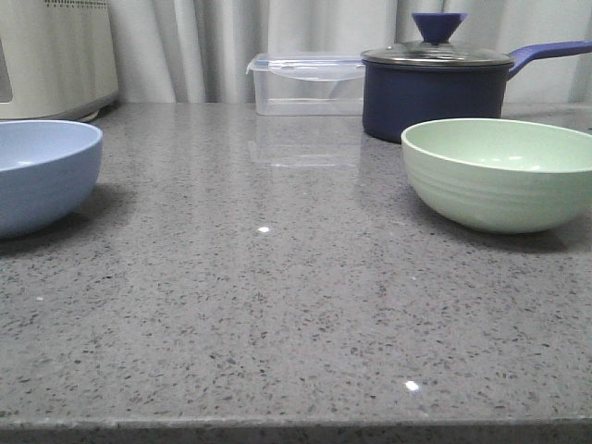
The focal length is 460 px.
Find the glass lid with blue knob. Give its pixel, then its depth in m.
(437, 49), 0.516 m
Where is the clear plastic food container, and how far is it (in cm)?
(316, 84), 81.6 cm
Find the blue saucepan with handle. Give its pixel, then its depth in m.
(423, 80), 0.473 m
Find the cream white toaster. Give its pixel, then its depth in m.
(60, 55), 0.522 m
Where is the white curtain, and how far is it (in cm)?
(170, 51), 78.9 cm
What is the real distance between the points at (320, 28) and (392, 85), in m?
0.36
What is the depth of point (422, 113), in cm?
48.3
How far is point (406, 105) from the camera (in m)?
0.49
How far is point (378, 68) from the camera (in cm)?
50.2
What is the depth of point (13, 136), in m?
0.36
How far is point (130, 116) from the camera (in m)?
0.76
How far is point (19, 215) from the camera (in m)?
0.27
